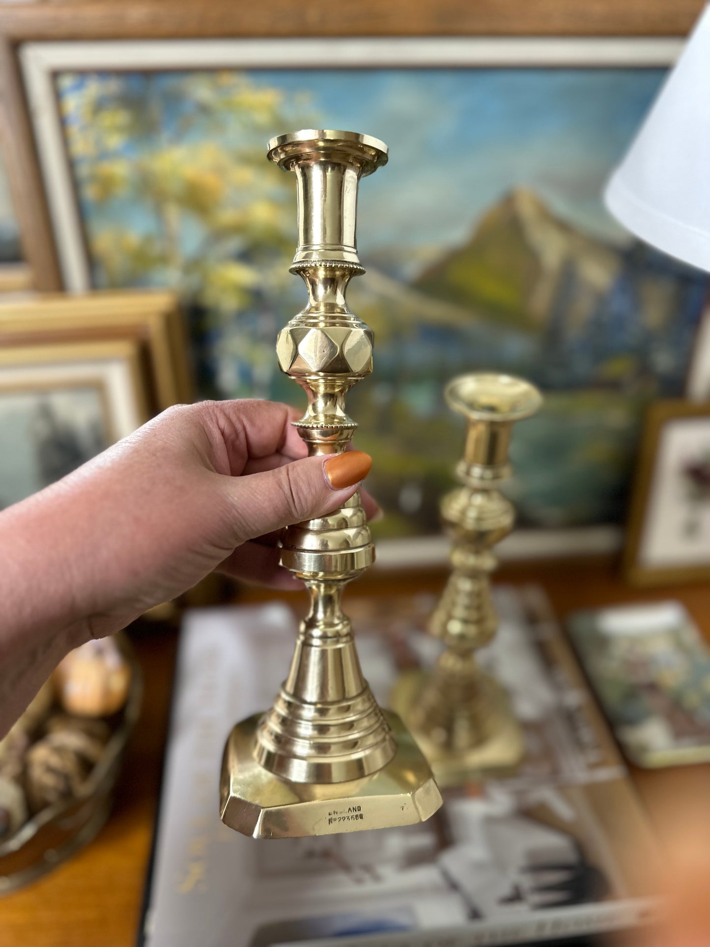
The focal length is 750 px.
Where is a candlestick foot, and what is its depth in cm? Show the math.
Location: (322, 801)
Edges: (219, 793), (438, 791)
Size in the image = √((438 - 219)² + (793 - 791)²) = 219 px
Actual size ≈ 9.2 cm
Distance = focal length · actual size / size in the image = 750 · 9.2 / 219 = 31.5 cm
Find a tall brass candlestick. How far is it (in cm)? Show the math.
Location: (324, 678)
Edges: (319, 834), (328, 133)
Size in the image = √((328 - 319)² + (834 - 133)²) = 701 px
Actual size ≈ 29.8 cm
Distance = focal length · actual size / size in the image = 750 · 29.8 / 701 = 31.9 cm
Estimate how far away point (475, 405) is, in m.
0.402
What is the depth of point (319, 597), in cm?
33.7
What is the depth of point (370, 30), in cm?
49.2
